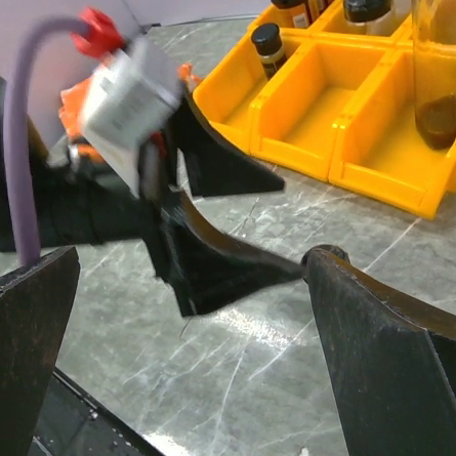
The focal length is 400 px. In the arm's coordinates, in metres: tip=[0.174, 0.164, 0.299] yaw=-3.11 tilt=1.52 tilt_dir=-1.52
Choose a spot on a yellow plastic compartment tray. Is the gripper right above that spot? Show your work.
Yellow plastic compartment tray: pixel (347, 143)
Where the gripper would land: (338, 406)
Error right in the picture: about 0.068 m
Error up in the picture: about 0.256 m
Picture right, in the arm's axes = (cos(yaw), sin(yaw)) = (cos(-3.11), sin(-3.11)) = (-1.000, -0.032)
Picture up, in the arm's axes = (-sin(yaw), cos(yaw)) = (0.032, -1.000)
Move = error right * picture right + error up * picture up = 0.068 * (-1.000, -0.032) + 0.256 * (0.032, -1.000) = (-0.060, -0.258) m
New position = tip + move = (0.174, 0.164) + (-0.060, -0.258) = (0.114, -0.094) m
Distance to move = sqrt((-0.060)^2 + (-0.258)^2) = 0.265 m
Lined up (within 0.02 m)? 0.265 >= 0.02, so no
